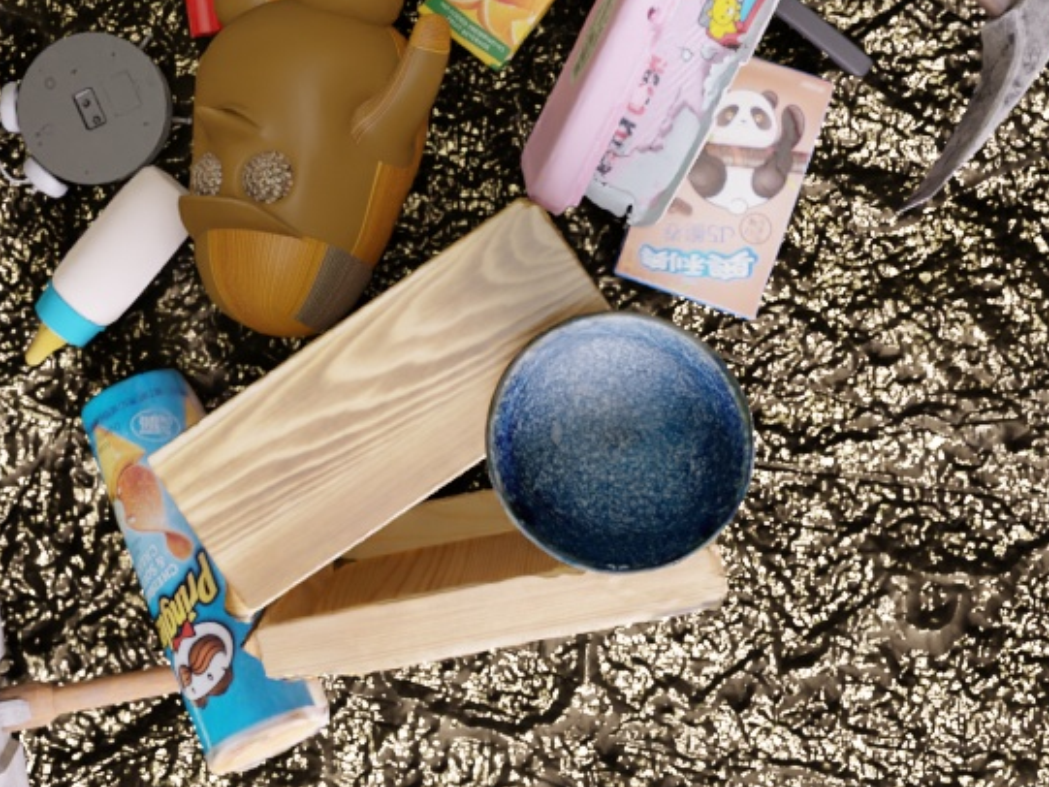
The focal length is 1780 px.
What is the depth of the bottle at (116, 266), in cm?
110.8
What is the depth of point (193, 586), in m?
1.013
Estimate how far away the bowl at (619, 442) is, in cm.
79.2
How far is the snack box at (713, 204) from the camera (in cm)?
107.3
